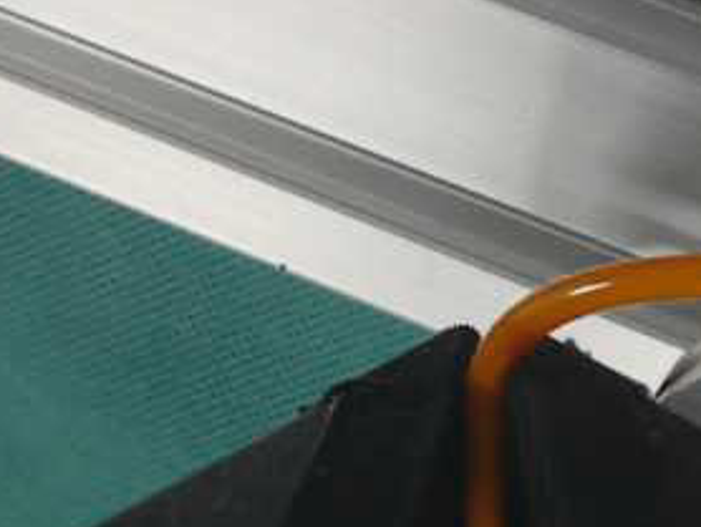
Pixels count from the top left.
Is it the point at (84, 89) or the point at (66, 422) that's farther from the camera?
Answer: the point at (66, 422)
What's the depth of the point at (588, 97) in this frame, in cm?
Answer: 16.7 centimetres
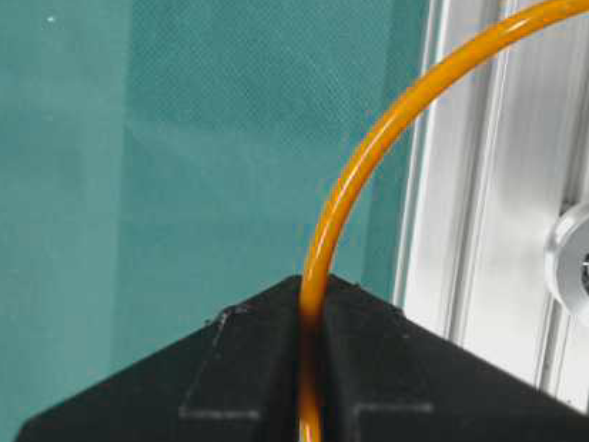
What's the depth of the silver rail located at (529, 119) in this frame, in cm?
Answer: 25.4 centimetres
